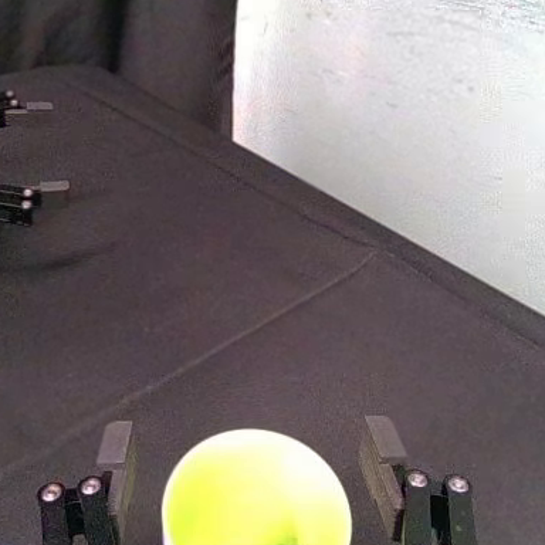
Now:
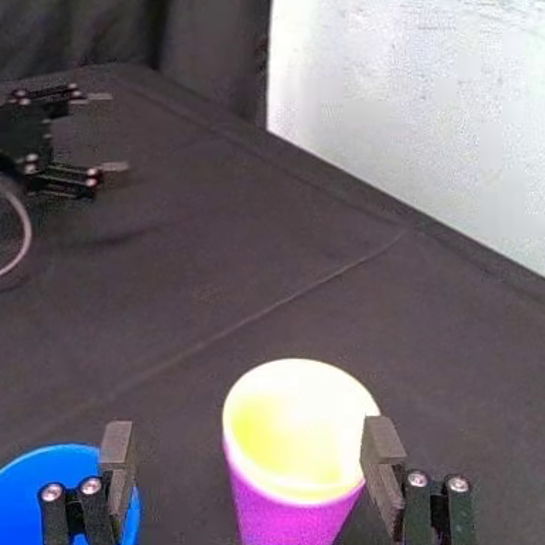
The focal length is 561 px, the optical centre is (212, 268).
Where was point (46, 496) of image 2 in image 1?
on the gripper
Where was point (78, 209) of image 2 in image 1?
[17, 230]
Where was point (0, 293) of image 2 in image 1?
out of view
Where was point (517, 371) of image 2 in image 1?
[497, 413]
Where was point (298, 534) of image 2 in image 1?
out of view
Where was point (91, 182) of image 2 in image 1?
[27, 204]
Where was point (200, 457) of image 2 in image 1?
[146, 526]
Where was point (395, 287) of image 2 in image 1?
[365, 316]
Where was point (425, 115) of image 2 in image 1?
[394, 124]
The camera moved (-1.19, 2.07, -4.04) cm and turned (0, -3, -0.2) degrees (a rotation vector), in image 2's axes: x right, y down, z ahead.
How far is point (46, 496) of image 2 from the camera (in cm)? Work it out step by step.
Match in image 1: it moves with the camera, so can't triangulate
Depth ≈ 15.4 cm
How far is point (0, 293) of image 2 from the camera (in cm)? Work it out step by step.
Match in image 1: out of view, so can't triangulate
Depth ≈ 43.2 cm
